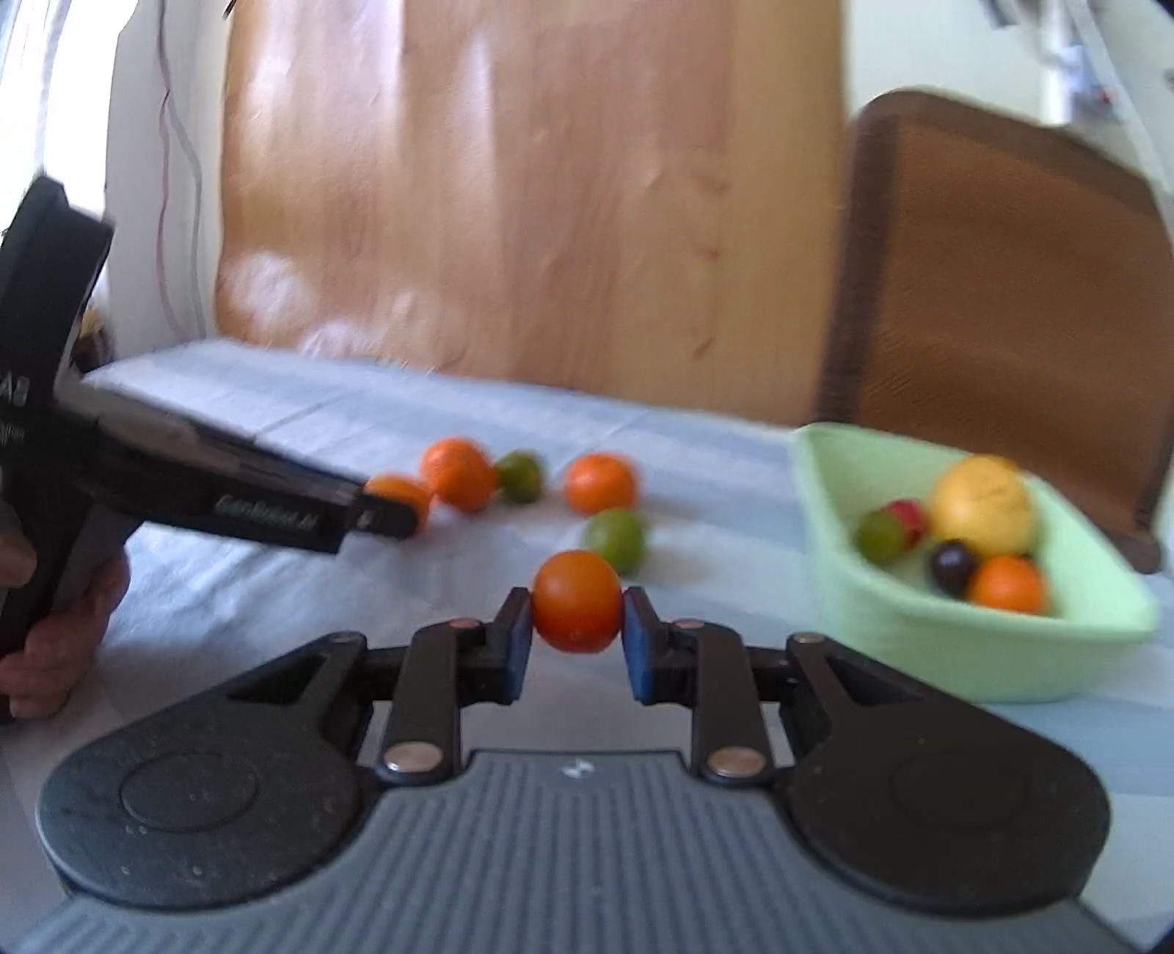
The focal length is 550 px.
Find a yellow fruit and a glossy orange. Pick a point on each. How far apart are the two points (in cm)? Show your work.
Yellow fruit: at (980, 505), depth ≈ 21.9 cm
Glossy orange: at (577, 594), depth ≈ 13.3 cm
Difference in the image plane ≈ 20.5 cm
Depth difference = 21.9 - 13.3 = 8.6 cm
Total distance = √(difference in the image plane² + depth difference²) = √(20.5² + 8.6²) = 22.2 cm
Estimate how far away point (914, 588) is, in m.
0.23
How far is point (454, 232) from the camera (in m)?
0.48
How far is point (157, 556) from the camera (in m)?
0.21
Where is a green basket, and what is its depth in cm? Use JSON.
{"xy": [980, 654], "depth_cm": 14.1}
